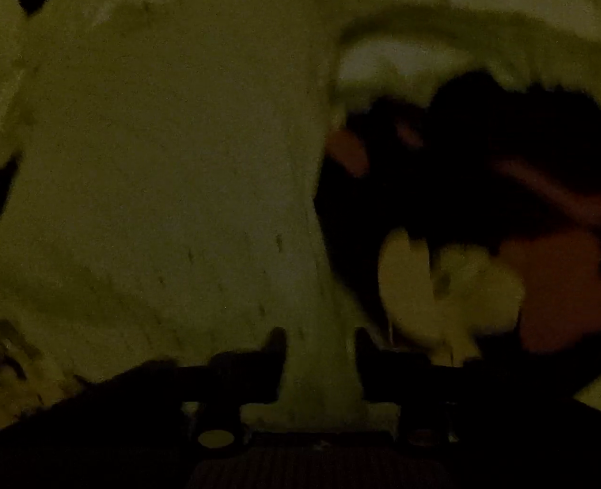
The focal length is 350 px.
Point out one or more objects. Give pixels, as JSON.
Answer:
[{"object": "black cartoon-mouse print cloth", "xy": [499, 237]}]

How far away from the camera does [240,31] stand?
15.44 inches

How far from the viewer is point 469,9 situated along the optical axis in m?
0.30

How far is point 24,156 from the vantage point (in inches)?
17.69

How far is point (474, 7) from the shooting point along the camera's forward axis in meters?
0.30

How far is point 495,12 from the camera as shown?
0.29 m

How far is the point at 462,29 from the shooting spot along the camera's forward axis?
0.30 m

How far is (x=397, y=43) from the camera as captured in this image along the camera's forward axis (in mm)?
317
